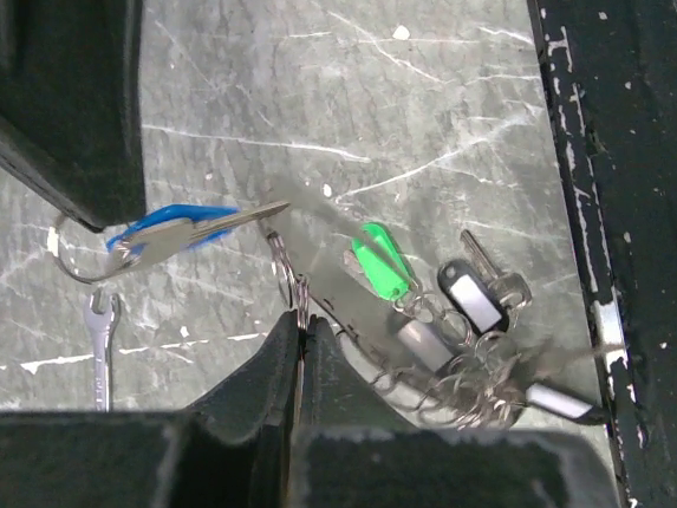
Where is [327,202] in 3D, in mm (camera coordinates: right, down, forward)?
(-7, -32, 323)

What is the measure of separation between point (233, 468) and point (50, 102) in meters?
0.078

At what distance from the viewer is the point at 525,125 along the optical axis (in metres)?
0.281

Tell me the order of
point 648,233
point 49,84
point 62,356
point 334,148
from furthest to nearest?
point 62,356
point 334,148
point 648,233
point 49,84

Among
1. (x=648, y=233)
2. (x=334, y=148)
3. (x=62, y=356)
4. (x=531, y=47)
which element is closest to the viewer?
(x=648, y=233)

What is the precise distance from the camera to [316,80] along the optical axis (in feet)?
1.107

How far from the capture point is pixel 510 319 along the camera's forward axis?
0.893ft

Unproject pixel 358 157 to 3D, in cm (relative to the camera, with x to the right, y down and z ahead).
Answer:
(1.2, -6.0, 31.9)

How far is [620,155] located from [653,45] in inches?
2.25

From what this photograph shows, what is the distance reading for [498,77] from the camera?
11.43 inches

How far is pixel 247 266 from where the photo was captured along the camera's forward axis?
0.342 meters

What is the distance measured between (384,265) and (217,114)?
0.561ft

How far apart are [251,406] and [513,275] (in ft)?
0.728

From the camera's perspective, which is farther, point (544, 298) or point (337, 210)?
point (337, 210)

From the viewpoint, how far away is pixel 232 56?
14.48 inches

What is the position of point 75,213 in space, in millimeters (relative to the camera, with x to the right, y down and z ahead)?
(-53, -8, 100)

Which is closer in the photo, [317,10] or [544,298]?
[544,298]

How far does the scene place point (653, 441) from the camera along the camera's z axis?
9.42 inches

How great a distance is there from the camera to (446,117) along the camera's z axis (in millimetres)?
299

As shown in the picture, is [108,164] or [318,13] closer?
[108,164]

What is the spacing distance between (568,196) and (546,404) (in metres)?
0.108

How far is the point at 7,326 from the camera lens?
0.434 metres

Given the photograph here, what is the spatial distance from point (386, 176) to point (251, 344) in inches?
5.47
